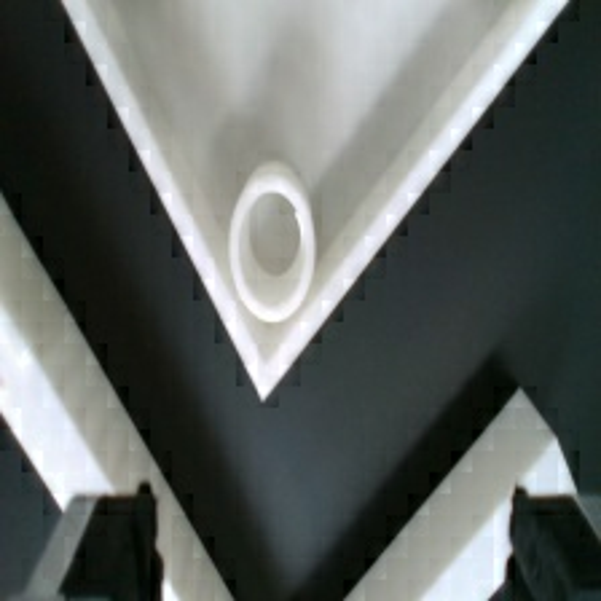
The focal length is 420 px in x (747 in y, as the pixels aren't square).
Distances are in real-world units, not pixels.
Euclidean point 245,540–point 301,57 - 131 mm.
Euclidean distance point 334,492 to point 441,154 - 105 mm.
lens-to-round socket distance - 186 mm.
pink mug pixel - Pink mug not found.
